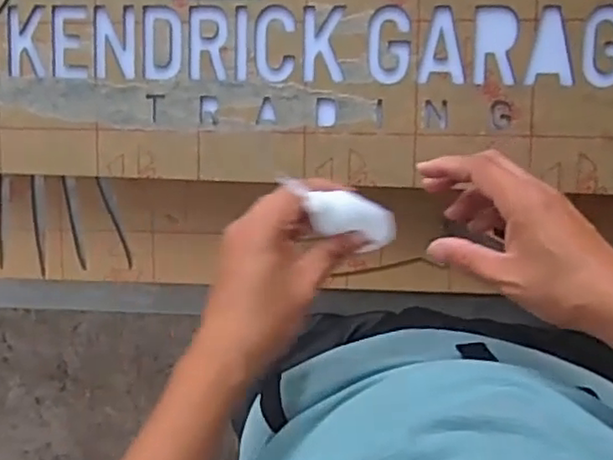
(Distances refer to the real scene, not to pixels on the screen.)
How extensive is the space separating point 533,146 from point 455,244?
16.9 cm

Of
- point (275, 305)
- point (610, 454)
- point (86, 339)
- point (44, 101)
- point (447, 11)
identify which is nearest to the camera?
point (610, 454)

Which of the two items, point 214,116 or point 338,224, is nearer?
point 338,224

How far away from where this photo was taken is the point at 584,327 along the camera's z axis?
1.350ft

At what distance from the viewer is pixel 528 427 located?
0.365 m

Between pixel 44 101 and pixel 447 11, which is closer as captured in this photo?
pixel 447 11

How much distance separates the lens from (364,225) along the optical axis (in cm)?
47.9

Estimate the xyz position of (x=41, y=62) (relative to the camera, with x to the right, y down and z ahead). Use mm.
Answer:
(-253, -161, 609)

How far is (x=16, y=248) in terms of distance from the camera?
2.287ft

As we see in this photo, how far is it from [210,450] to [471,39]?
39.1 cm

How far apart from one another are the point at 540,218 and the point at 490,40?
21.1cm

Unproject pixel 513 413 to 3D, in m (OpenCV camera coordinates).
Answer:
(0.116, 0.102, 0.379)

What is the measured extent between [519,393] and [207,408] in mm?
192

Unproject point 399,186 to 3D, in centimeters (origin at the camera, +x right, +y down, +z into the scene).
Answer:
(8.3, -4.0, 58.5)

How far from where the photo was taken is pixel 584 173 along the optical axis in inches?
22.46

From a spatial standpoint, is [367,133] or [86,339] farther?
[86,339]

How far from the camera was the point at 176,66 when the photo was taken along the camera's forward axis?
1.946ft

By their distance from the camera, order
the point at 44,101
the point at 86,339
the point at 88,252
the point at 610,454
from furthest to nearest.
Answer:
the point at 86,339
the point at 88,252
the point at 44,101
the point at 610,454

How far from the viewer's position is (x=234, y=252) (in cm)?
44.2

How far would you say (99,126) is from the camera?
611mm

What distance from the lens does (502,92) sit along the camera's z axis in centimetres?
56.6

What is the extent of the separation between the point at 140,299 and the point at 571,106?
0.469 metres

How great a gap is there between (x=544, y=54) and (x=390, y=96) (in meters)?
0.136
